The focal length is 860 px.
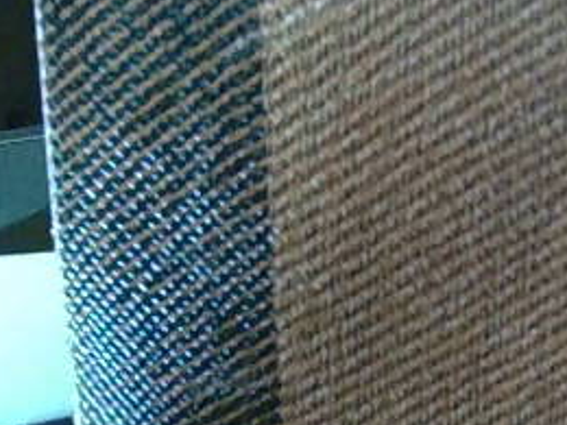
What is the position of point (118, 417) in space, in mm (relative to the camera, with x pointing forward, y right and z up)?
(73, -14, -17)

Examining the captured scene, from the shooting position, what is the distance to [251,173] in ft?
0.22

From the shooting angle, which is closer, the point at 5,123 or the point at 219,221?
the point at 219,221

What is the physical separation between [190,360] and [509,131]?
32mm

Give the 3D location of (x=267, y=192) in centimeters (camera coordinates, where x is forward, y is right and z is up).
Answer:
(6.8, -0.1, 0.1)

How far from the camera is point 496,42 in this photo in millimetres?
64

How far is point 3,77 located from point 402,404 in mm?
163

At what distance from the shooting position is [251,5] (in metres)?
0.07

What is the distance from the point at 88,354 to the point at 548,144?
4.1 cm

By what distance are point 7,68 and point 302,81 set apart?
0.16 metres

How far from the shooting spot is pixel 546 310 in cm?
6.7

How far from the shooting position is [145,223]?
2.75 inches

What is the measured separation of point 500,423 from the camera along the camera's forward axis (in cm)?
6.9

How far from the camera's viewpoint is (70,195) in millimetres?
70

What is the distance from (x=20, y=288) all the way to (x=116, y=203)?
28.96 inches

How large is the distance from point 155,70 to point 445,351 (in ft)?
0.10

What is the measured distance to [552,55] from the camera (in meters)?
0.06

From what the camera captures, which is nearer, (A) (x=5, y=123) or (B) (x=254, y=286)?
(B) (x=254, y=286)

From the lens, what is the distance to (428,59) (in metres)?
0.07

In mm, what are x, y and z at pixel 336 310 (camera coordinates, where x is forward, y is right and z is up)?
(69, 4, -8)
